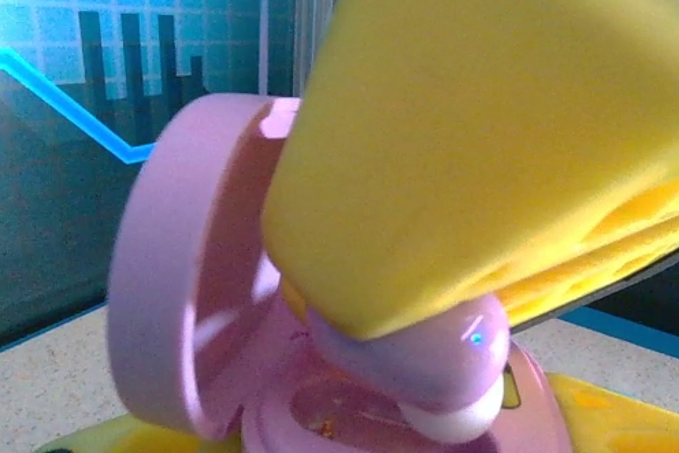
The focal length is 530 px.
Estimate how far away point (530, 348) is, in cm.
56.6
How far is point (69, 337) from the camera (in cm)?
50.6
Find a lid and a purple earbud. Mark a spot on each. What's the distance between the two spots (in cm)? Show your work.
Lid: pixel (193, 278), depth ~ 4.5 cm
Purple earbud: pixel (440, 367), depth ~ 4.7 cm
Difference across the image ~ 2.3 cm
Depth difference = 4.7 - 4.5 = 0.2 cm
Distance = sqrt(difference across the image**2 + depth difference**2) = sqrt(2.3**2 + 0.2**2) = 2.3 cm
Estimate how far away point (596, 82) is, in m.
0.035
